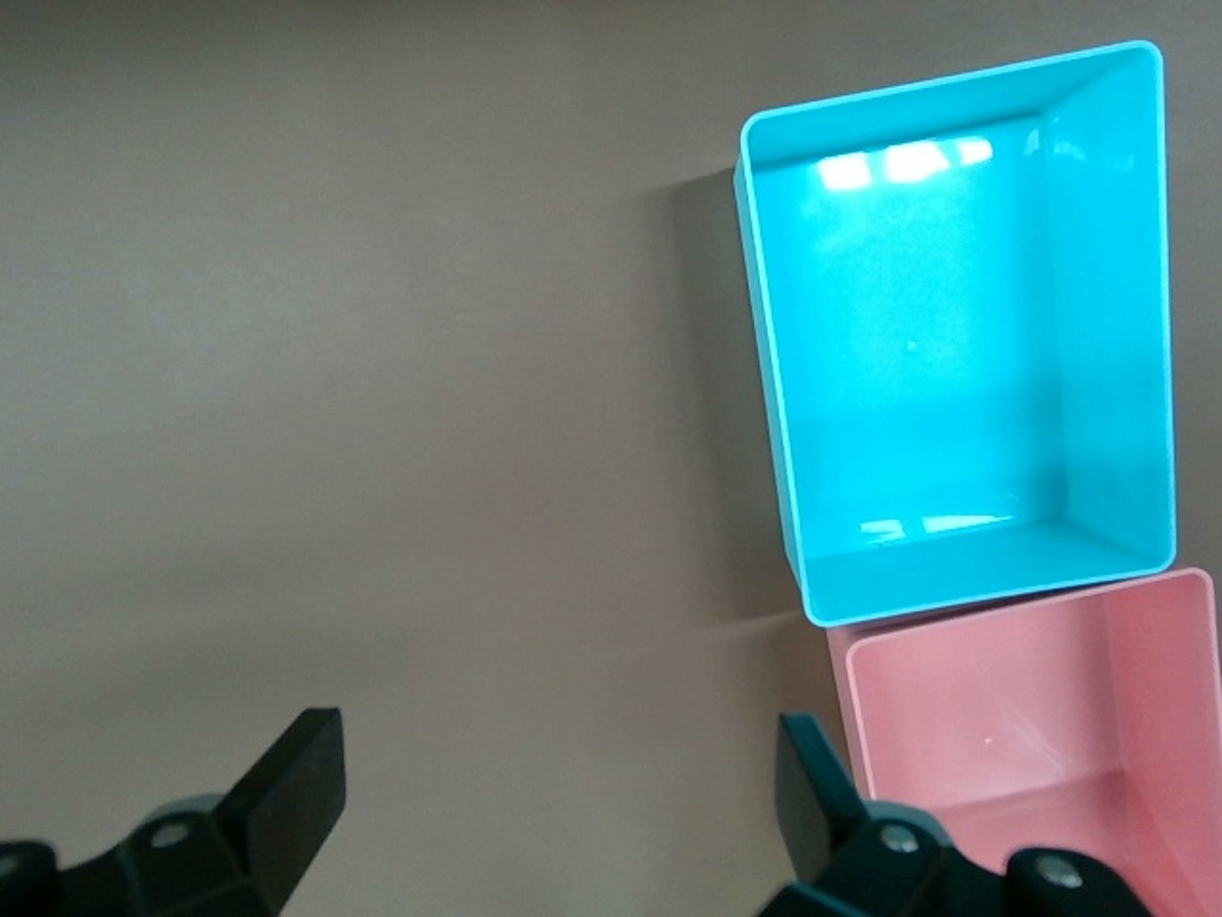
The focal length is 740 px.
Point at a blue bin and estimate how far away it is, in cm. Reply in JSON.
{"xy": [957, 234], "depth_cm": 53.0}
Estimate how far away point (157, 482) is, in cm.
56.9
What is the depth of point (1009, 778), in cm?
61.4
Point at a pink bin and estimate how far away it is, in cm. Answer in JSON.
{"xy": [1054, 721], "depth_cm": 60.3}
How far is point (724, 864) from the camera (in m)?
0.632
